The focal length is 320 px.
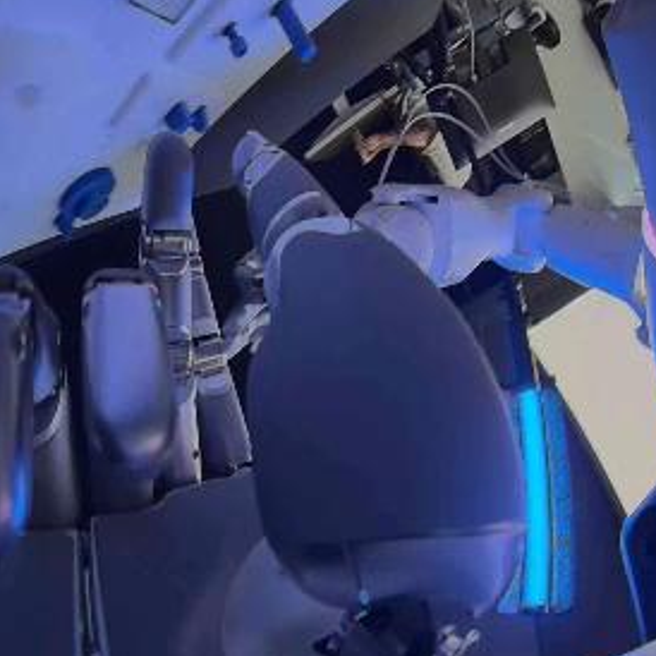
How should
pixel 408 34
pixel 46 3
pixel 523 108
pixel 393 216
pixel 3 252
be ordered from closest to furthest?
pixel 46 3 → pixel 3 252 → pixel 393 216 → pixel 408 34 → pixel 523 108

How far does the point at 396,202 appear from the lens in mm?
386

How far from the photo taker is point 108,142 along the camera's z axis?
0.206 meters

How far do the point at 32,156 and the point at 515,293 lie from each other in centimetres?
89.2

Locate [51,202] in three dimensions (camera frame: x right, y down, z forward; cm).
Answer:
(-24.5, -8.8, 20.7)

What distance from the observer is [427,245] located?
15.31 inches

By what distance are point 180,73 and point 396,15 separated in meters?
0.382

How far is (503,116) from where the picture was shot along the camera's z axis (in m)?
1.301

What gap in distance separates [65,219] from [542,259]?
2.170 feet

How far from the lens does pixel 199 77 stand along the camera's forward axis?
0.722 feet

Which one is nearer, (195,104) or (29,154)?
(29,154)

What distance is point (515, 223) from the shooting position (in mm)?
479

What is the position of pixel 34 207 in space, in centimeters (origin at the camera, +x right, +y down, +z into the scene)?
(-25.0, -8.1, 19.1)

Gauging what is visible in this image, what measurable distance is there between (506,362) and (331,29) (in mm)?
674

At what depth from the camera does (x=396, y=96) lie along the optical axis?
1.575 m

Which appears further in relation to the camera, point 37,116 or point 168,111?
point 168,111

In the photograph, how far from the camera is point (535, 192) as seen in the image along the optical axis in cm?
47.2

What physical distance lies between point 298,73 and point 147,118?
244 millimetres

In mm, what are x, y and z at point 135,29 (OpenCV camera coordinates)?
(-104, -138, 128)

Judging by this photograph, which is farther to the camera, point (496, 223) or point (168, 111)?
point (496, 223)

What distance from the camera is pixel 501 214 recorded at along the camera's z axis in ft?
1.511

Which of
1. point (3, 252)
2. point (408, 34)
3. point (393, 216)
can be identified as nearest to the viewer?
point (3, 252)

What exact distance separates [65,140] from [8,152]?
0.153 ft
